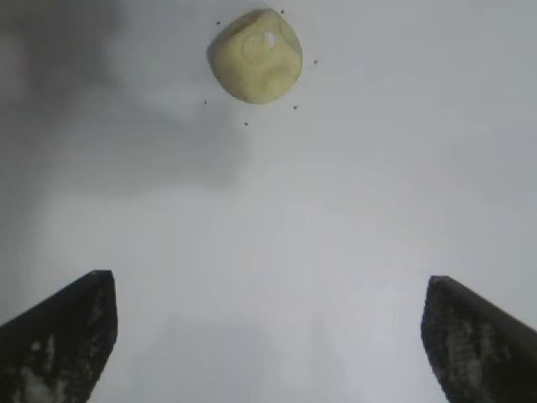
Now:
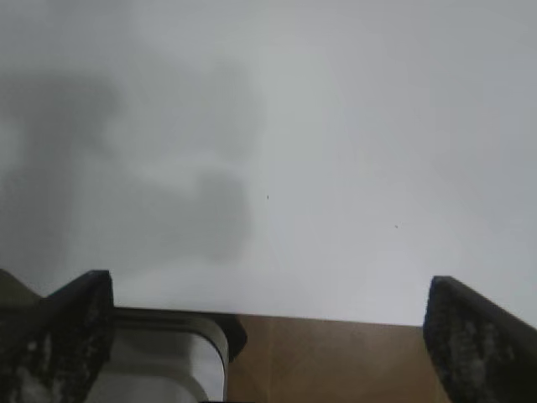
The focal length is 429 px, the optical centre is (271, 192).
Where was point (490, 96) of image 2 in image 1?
[503, 300]
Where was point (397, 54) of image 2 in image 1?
[418, 249]
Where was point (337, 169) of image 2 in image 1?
[350, 358]
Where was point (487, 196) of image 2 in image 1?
out of view
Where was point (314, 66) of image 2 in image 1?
[336, 255]
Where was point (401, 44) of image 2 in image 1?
[423, 240]
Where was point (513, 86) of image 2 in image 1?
[525, 291]
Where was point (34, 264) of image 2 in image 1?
out of view
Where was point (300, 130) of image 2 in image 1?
[318, 317]
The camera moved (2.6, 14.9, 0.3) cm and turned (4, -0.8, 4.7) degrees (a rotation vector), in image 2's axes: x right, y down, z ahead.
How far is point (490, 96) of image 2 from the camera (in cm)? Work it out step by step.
In image 1: (503, 300)
Lens distortion: small
Corrected for the turn = (503, 300) rotated by (-4, 0.8, -4.7) degrees = (525, 313)
Parallax in y = 313 − 96 = 217 px
Pixels from centre = 313 − 192 = 121 px
Depth = (focal length × move down − pixels from centre × move ahead) ÷ parallax = (429 × 14.9 − 121 × 0.3) ÷ 217 = (6392.1 − 36.3) ÷ 217 = 6355.8 ÷ 217 = 29.3 cm
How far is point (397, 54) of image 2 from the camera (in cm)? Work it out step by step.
In image 1: (418, 249)
Lens distortion: small
Corrected for the turn = (418, 249) rotated by (-4, 0.8, -4.7) degrees = (432, 267)
Parallax in y = 267 − 54 = 213 px
Pixels from centre = 267 − 192 = 75 px
Depth = (focal length × move down − pixels from centre × move ahead) ÷ parallax = (429 × 14.9 − 75 × 0.3) ÷ 213 = (6392.1 − 22.5) ÷ 213 = 6369.6 ÷ 213 = 29.9 cm
